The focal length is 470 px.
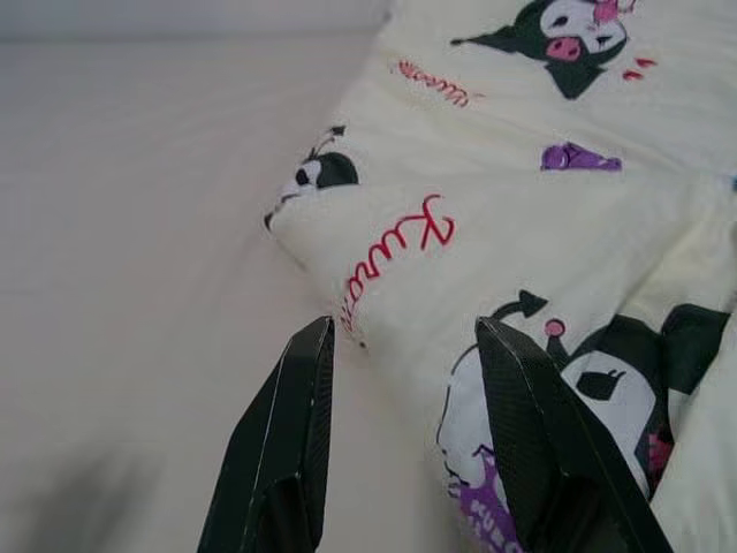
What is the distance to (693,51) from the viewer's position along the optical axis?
509mm

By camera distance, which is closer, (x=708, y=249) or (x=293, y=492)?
(x=293, y=492)

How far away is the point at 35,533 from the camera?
36.2cm

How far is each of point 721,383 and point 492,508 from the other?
0.134 meters

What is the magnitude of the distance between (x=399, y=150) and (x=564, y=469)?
1.495ft

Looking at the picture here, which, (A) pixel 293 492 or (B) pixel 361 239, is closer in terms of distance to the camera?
(A) pixel 293 492

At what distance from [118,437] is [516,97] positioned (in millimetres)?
532

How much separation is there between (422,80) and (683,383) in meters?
0.479

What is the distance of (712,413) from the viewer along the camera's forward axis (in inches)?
7.90

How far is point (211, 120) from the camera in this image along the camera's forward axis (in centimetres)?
76.8

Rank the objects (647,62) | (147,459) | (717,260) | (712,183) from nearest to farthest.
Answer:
1. (717,260)
2. (712,183)
3. (147,459)
4. (647,62)

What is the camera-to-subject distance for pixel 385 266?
0.351m

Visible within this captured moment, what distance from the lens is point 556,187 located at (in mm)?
342

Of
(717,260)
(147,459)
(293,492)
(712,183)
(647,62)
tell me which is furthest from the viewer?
(647,62)

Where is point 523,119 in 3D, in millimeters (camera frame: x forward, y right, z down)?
(501, 170, -166)

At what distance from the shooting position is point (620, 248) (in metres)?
0.298

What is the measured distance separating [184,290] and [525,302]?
0.359 meters

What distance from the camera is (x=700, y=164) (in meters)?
0.413

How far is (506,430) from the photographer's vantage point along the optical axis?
92mm

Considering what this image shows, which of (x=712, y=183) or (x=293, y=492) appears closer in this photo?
(x=293, y=492)

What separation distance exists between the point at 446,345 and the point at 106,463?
0.302 metres

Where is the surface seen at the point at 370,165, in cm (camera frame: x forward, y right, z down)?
(48.3, 0.4, -11.1)

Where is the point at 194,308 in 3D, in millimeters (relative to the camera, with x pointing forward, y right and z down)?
(479, -177, 37)
